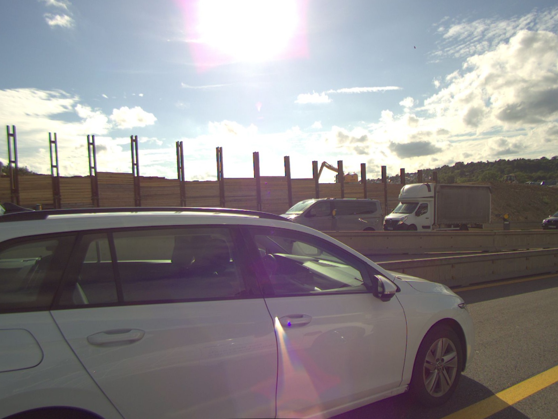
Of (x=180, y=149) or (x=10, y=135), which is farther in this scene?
(x=180, y=149)

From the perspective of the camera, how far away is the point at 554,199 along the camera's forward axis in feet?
159

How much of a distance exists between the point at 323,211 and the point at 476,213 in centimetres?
1459

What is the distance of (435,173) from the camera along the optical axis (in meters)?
41.6

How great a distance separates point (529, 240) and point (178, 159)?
20670 millimetres

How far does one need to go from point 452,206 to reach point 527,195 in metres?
31.0

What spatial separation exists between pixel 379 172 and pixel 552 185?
4070cm

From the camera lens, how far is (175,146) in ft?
78.2

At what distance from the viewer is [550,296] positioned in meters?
6.45

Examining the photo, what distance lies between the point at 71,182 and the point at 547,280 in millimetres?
22531

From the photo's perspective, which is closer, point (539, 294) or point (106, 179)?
point (539, 294)

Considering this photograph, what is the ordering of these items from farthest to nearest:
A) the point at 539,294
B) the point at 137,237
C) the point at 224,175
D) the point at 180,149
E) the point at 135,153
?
the point at 224,175, the point at 180,149, the point at 135,153, the point at 539,294, the point at 137,237

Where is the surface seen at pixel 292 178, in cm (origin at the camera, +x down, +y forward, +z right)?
(-256, 2955, 113)

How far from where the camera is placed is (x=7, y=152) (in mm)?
18603

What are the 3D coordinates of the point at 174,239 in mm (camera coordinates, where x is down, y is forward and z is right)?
(163, 1917, -587)

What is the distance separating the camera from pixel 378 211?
15.0m

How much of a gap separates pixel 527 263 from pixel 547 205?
148ft

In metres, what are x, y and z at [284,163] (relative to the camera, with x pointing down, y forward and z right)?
(-3.73, 29.30, 0.42)

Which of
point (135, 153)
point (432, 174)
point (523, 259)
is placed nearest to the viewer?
point (523, 259)

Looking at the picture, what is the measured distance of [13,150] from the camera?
18.9 metres

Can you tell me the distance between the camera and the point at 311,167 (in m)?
31.1

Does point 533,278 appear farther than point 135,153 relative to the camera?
No

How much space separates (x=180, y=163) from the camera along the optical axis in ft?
78.9
